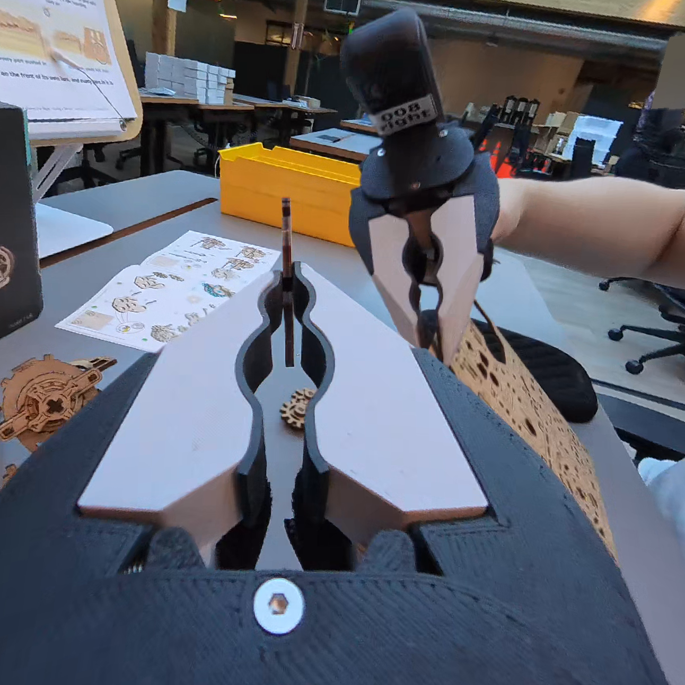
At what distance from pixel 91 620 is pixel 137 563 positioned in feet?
0.034

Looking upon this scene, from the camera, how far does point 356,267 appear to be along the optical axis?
24.69 inches

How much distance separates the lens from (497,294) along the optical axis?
2.205ft

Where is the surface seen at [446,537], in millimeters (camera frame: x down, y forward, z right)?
(27, 66, 14)

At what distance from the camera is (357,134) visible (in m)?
2.944

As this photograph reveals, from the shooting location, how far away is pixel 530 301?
0.671m

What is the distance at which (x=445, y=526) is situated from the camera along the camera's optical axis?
0.067 meters

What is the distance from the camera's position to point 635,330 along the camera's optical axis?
2.566 meters

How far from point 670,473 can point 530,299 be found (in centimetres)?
30.0

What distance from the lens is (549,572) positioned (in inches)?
2.50

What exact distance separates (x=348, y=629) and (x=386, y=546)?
13mm

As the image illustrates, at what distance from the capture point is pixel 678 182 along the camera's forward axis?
9.474 feet

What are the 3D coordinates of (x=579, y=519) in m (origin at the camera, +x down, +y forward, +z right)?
(0.025, 0.070, 0.034)

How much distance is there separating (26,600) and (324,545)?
0.207m

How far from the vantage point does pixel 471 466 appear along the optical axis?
0.248 ft

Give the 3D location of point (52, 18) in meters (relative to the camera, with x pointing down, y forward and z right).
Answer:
(-0.335, 0.376, -0.297)
